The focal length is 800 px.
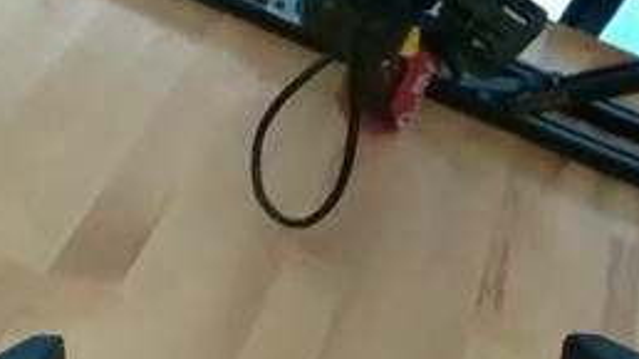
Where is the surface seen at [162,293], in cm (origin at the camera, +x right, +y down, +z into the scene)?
(-10.8, 7.8, 53.4)

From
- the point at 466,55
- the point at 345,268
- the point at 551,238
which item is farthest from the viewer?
the point at 551,238

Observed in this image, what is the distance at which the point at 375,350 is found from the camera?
21.69 inches

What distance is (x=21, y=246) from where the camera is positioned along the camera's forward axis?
1.725ft

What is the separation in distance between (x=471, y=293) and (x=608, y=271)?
12.5 centimetres

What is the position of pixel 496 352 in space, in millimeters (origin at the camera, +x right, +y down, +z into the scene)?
(123, 123, 577)

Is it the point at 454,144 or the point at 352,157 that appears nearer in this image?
the point at 352,157

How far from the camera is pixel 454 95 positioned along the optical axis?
714 mm

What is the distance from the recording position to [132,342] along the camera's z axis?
1.659 feet

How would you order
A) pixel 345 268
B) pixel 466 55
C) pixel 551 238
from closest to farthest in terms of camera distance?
pixel 466 55
pixel 345 268
pixel 551 238

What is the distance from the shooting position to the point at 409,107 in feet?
2.187

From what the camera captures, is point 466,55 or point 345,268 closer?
point 466,55

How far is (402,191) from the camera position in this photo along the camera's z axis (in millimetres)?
647

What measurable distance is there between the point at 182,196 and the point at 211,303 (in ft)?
0.299

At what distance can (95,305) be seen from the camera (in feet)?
1.689

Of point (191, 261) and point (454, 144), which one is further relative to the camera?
point (454, 144)

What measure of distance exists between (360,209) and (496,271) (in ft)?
0.370

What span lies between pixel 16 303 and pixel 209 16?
0.326 m

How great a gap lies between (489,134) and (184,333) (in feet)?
1.094

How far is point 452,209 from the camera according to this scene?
649 mm

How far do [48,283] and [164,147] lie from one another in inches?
5.83

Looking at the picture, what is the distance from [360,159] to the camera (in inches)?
25.83

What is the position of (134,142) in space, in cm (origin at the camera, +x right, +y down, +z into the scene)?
(-14.3, -2.8, 60.6)
